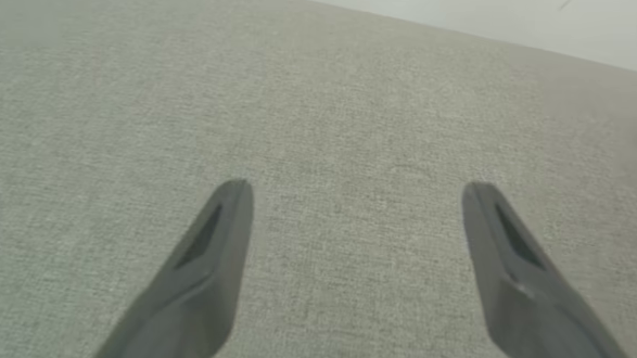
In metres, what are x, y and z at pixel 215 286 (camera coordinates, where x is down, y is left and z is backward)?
(0.017, 0.016, -0.083)

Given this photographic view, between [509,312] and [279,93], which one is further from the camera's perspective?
[279,93]

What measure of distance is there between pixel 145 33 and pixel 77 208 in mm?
158

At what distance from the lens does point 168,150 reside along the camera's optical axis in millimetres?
249

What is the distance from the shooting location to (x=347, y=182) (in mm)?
247

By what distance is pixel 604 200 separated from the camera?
265mm

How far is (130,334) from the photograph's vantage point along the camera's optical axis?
2.89 inches

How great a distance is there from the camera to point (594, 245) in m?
0.24

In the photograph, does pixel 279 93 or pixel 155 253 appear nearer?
pixel 155 253

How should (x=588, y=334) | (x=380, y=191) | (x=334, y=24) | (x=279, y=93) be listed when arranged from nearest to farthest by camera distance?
(x=588, y=334)
(x=380, y=191)
(x=279, y=93)
(x=334, y=24)

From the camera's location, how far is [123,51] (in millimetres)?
313

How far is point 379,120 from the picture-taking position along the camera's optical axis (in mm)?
287

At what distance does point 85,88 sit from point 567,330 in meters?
0.27

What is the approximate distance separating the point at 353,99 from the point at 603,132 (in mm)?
158

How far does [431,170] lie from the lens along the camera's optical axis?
260 mm

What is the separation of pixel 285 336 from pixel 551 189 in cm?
15.8

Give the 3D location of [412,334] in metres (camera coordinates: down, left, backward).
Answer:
(0.057, -0.035, -0.197)

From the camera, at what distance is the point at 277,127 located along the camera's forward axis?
271 mm

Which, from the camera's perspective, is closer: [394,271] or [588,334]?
[588,334]

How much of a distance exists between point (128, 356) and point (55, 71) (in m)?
0.26

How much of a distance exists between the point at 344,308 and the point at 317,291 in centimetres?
1.2

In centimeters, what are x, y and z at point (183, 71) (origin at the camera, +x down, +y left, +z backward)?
(-6.2, 7.7, -30.2)

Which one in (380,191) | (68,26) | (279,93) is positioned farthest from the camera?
(68,26)
